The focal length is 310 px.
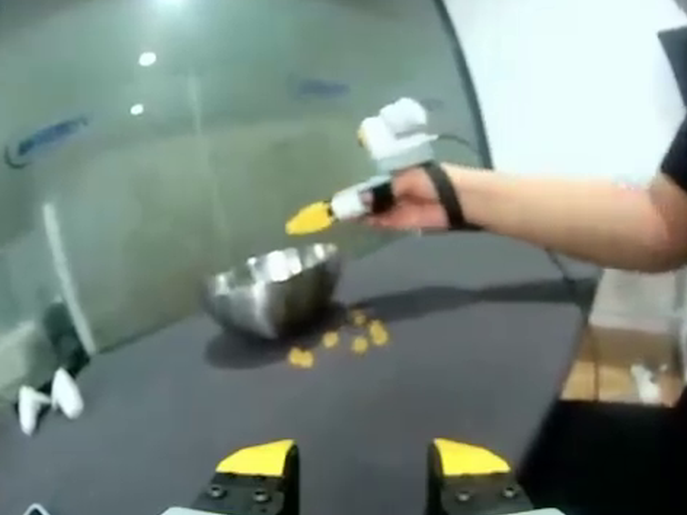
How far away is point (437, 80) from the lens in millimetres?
1199

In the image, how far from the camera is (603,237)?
0.228 metres

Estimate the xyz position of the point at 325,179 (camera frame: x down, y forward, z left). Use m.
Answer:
(-0.229, 0.888, 0.055)

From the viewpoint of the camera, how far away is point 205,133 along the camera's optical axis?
0.676 metres

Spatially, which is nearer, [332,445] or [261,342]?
[332,445]

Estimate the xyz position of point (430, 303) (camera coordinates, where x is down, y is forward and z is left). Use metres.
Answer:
(0.057, 0.376, -0.109)

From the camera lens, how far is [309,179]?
856 millimetres

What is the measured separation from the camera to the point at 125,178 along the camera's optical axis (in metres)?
0.564

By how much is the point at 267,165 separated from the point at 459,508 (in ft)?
2.700

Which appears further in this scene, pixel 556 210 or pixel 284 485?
pixel 556 210

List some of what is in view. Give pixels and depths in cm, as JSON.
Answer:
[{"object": "QQ candy", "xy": [332, 339], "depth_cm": 34.0}, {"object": "dark matte desk", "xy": [473, 364], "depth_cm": 22.9}]

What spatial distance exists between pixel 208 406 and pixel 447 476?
0.839ft

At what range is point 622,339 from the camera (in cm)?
101.9

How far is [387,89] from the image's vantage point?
1.024 m

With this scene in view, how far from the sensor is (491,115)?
1.365 m

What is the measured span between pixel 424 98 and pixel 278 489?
1.348 m

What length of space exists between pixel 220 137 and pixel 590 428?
2.978 feet

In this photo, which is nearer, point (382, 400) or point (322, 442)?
point (322, 442)
